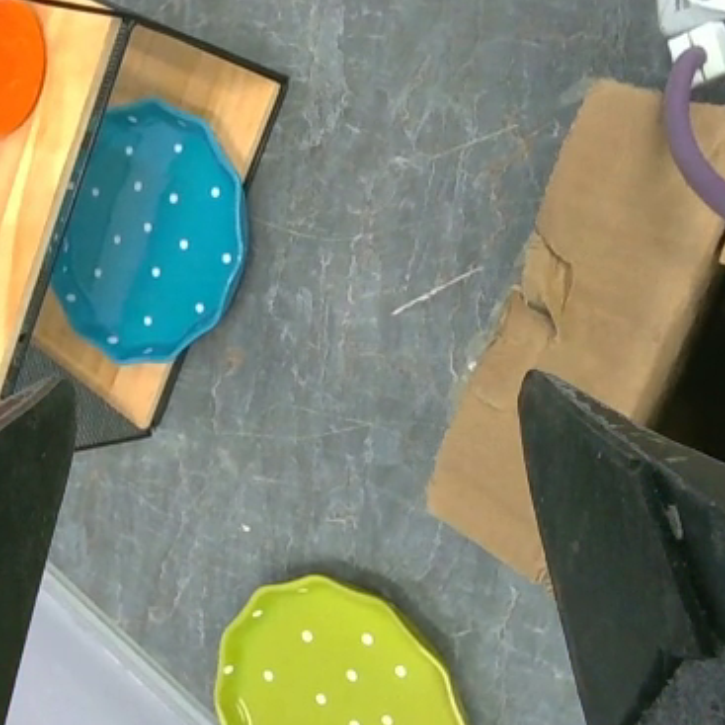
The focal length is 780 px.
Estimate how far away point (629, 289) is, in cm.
23.4
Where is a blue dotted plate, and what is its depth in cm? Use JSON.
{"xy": [149, 228], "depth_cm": 58.8}
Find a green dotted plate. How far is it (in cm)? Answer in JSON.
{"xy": [344, 684], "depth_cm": 52.5}
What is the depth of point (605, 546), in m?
0.106
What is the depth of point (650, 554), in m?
0.092
